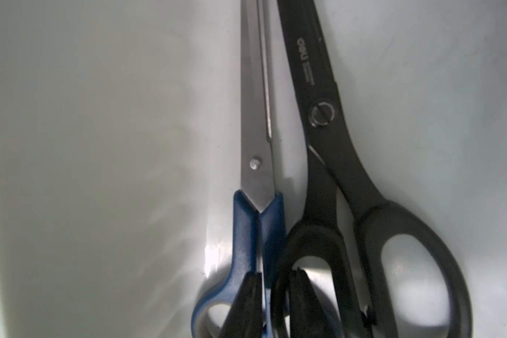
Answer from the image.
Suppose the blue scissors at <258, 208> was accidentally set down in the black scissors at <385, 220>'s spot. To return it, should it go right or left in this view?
left
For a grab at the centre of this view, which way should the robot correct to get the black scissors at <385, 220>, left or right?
right
